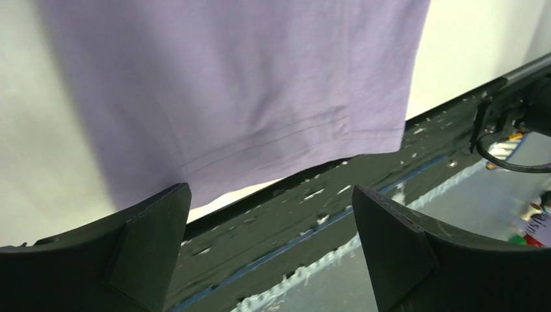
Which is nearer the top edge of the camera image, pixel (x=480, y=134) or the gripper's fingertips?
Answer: pixel (x=480, y=134)
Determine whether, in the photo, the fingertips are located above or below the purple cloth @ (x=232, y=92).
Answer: below
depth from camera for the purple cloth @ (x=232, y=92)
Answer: 0.154 m
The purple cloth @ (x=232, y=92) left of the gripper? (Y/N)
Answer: Y
